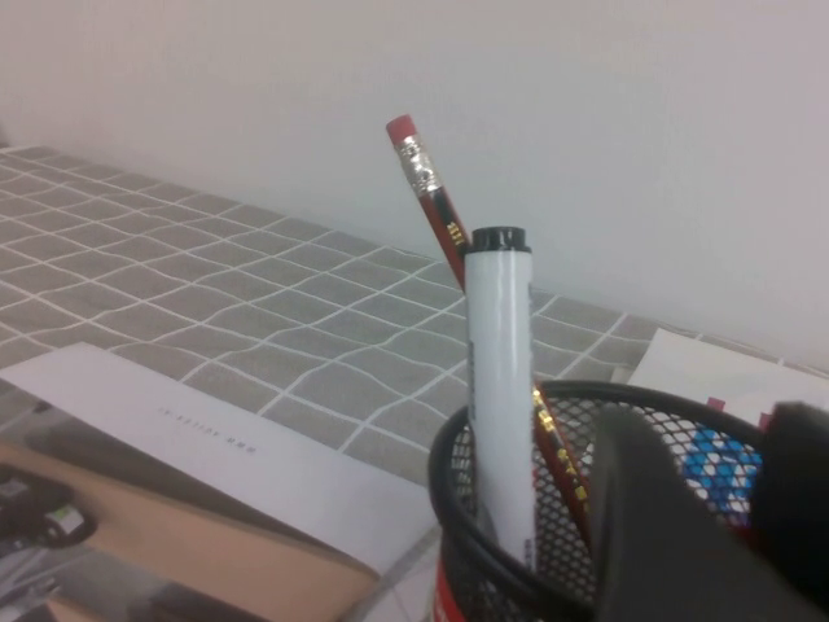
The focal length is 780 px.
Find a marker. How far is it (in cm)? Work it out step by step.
Position in the image: (499, 389)
Edges: (471, 398), (532, 397)
Apparent size = sqrt((532 - 471)^2 + (398 - 397)^2) = 61 px
Actual size ≈ 1.3 cm
Depth = focal length * actual size / apparent size = 780 * 1.3 / 61 = 16.6 cm
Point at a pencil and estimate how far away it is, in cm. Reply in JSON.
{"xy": [428, 183], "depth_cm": 19.0}
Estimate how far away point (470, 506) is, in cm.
17.4
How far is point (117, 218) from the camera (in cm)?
62.2
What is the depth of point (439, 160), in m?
0.568
